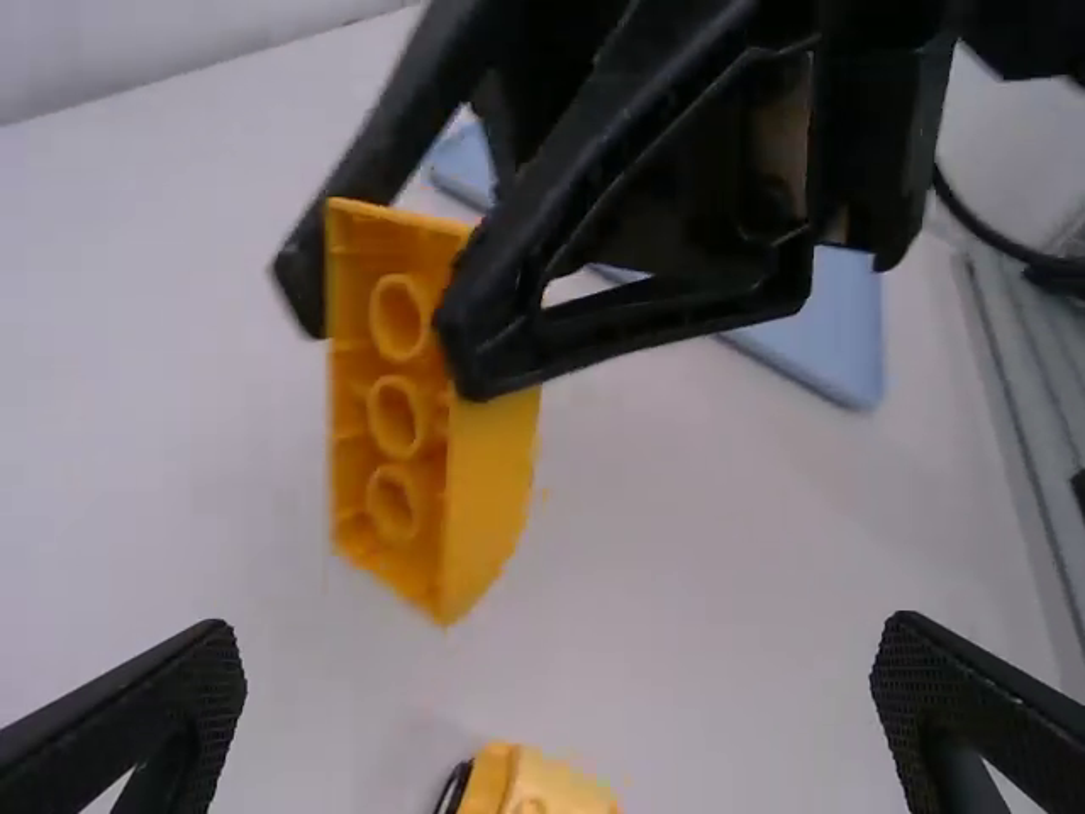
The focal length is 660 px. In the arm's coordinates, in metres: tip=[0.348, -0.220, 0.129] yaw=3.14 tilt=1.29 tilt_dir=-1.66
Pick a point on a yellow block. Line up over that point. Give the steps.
Yellow block: pixel (494, 492)
Going straight down, the gripper lands: below the image
Gap right in the image ≈ -0.014 m
Gap up in the image ≈ 0.016 m
Image right, in the arm's axes = (cos(yaw), sin(yaw)) = (cos(3.14), sin(3.14)) = (-1.000, 0.002)
Image up, in the arm's axes = (-sin(yaw), cos(yaw)) = (-0.002, -1.000)
Move = gap right × image right + gap up × image up = -0.014 × (-1.000, 0.002) + 0.016 × (-0.002, -1.000) = (0.014, -0.016) m
Goal = tip + move = (0.348, -0.220) + (0.014, -0.016) = (0.362, -0.236) m
Length of the move = √(0.014² + (-0.016)²) = 0.021 m
Already lined up (within 0.02 m)? 0.021 ≥ 0.02, so no
